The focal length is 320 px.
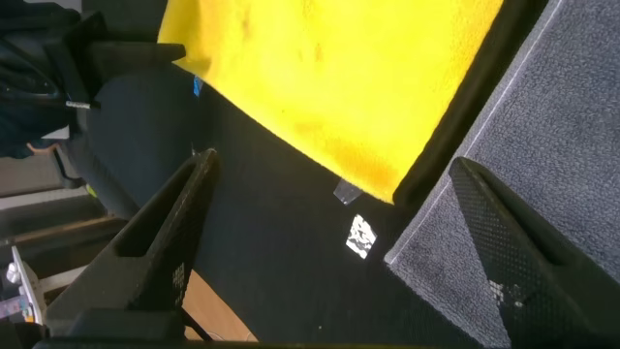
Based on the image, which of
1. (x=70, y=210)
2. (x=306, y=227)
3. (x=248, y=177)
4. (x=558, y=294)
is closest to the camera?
(x=558, y=294)

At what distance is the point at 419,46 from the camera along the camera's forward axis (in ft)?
0.553

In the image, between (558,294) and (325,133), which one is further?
(325,133)

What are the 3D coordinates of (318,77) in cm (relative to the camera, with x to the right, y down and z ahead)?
(0.7, -6.8, 21.4)

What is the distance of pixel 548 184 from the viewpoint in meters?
0.141

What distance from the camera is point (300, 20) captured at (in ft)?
0.708

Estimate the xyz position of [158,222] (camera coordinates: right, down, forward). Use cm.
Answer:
(-4.3, 1.3, 9.0)

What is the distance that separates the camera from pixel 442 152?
0.171 meters

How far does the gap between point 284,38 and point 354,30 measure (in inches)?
2.36

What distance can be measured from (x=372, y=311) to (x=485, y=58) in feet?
0.577

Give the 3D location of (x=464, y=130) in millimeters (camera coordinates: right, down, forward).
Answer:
(82, -25, 164)

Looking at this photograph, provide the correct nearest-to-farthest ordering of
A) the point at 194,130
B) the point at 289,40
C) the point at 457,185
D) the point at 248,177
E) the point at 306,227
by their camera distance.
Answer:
the point at 457,185, the point at 289,40, the point at 306,227, the point at 248,177, the point at 194,130

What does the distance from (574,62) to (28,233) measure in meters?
2.546

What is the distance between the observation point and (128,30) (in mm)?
404

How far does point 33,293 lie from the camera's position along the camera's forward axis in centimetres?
158.7

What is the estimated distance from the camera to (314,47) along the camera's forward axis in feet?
0.697

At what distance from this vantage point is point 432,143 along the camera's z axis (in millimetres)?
171

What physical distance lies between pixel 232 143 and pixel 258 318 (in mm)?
180

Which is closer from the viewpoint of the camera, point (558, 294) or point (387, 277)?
point (558, 294)

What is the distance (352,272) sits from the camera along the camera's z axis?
233 mm

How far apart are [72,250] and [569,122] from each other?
8.018 feet

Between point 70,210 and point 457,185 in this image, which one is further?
point 70,210

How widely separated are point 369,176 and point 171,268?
13.0 centimetres
